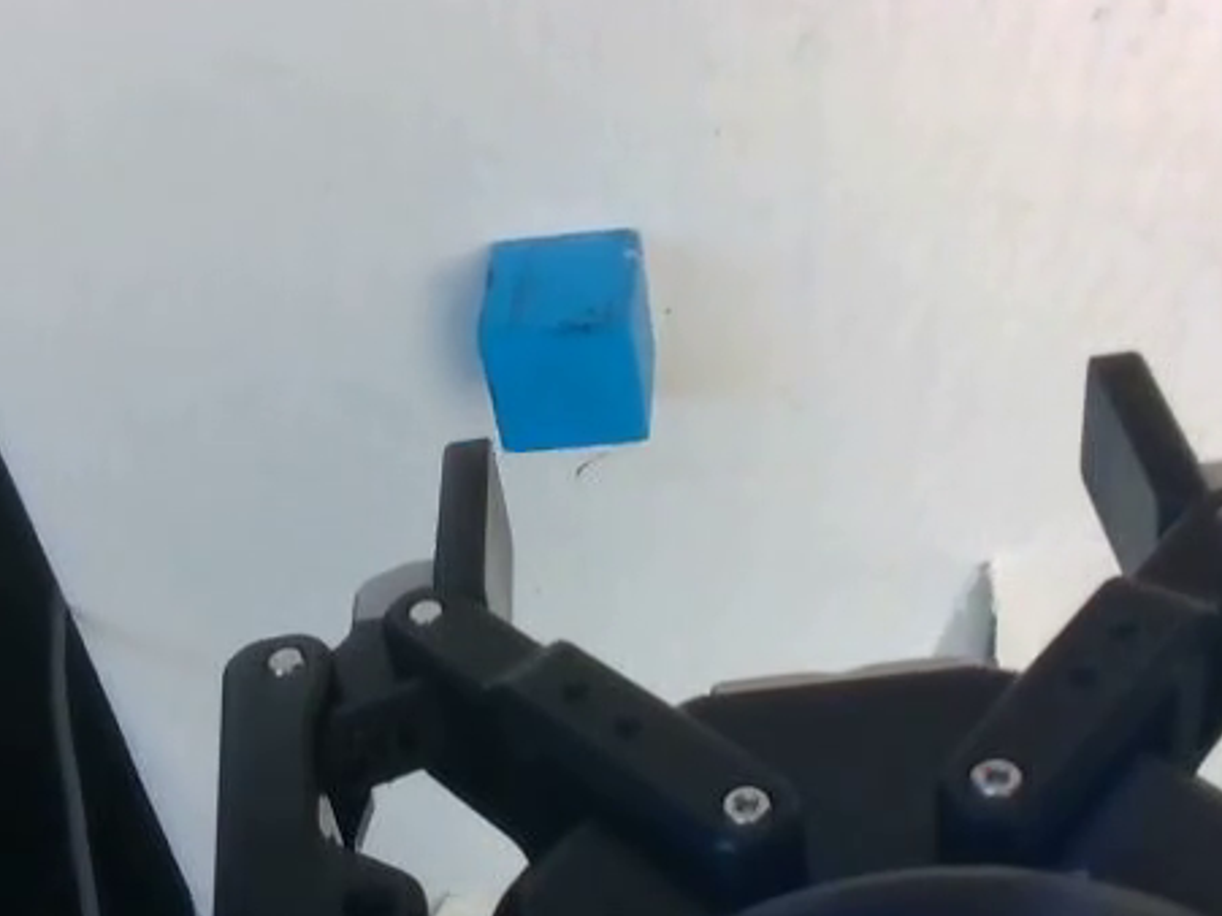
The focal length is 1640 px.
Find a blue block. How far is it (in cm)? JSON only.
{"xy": [570, 337], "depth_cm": 50.5}
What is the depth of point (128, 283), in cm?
56.8
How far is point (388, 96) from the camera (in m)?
0.508
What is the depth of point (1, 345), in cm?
59.4
